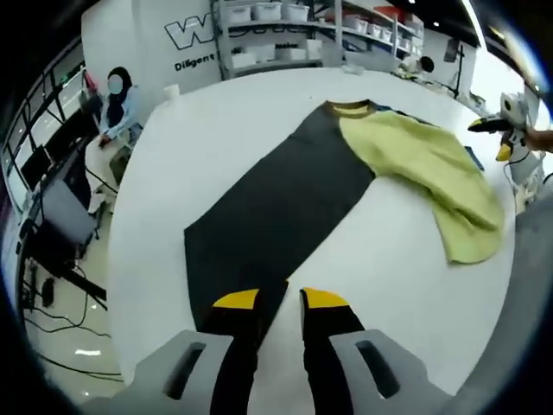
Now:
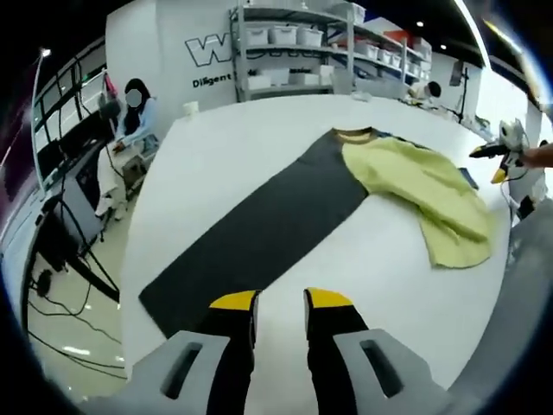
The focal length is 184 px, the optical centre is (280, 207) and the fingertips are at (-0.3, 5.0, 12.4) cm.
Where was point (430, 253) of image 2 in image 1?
[445, 245]
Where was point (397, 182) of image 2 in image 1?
[407, 163]
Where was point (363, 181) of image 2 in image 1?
[368, 161]
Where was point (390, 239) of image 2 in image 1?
[403, 230]
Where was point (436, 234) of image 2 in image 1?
[449, 223]
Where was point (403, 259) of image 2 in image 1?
[418, 254]
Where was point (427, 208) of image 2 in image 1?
[438, 193]
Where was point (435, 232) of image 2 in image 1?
[448, 220]
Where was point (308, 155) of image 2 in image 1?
[301, 131]
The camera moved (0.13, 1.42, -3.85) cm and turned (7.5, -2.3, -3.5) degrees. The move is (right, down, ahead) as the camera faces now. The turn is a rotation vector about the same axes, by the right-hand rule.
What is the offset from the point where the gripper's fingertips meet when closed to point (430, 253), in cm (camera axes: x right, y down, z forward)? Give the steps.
Match in image 1: (445, 245)
Lens distortion: too large to triangulate
Depth ≈ 16.5 cm
Right of the camera ≈ 18.4 cm
Down from the camera ≈ 5.7 cm
Offset = (right, down, depth) - fingertips = (18.4, 5.7, 16.5) - (-0.3, 5.0, 12.4) = (18.7, 0.7, 4.1) cm
Between the fingers? no
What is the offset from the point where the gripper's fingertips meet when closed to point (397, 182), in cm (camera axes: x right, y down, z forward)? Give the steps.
Match in image 1: (407, 163)
Lens distortion: too large to triangulate
Depth ≈ 23.1 cm
Right of the camera ≈ 17.4 cm
Down from the camera ≈ -3.6 cm
Offset = (right, down, depth) - fingertips = (17.4, -3.6, 23.1) - (-0.3, 5.0, 12.4) = (17.7, -8.6, 10.7) cm
Between the fingers? no
